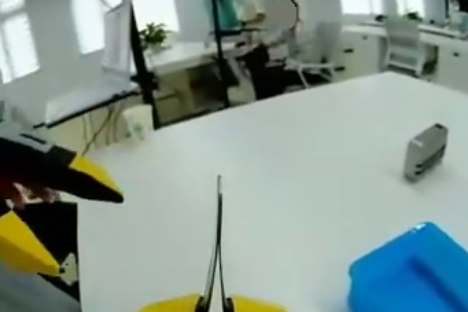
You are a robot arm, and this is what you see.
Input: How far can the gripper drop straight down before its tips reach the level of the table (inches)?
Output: 5.9 in
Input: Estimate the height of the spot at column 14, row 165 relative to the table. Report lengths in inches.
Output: 7.7 in
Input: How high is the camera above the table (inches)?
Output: 10.3 in
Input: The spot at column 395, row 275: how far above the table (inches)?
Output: 0.0 in
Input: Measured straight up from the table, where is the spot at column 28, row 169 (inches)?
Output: 7.5 in
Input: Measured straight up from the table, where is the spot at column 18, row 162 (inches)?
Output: 7.8 in
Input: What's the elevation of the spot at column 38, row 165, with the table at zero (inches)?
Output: 7.5 in
